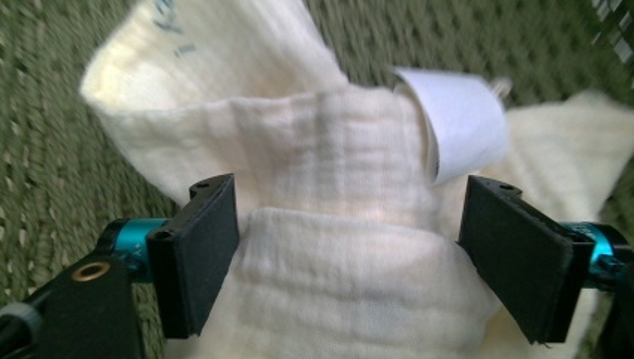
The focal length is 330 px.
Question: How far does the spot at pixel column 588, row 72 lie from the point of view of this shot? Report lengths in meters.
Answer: 0.164 meters.

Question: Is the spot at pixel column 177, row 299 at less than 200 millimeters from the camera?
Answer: Yes.

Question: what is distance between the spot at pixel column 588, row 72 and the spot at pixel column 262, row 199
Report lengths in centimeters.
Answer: 17.7 centimeters.

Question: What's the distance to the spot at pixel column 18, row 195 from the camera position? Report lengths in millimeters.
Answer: 146 millimeters.

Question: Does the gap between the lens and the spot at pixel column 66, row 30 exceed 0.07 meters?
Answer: Yes.

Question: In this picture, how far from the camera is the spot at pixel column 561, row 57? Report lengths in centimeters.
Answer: 16.7 centimeters.

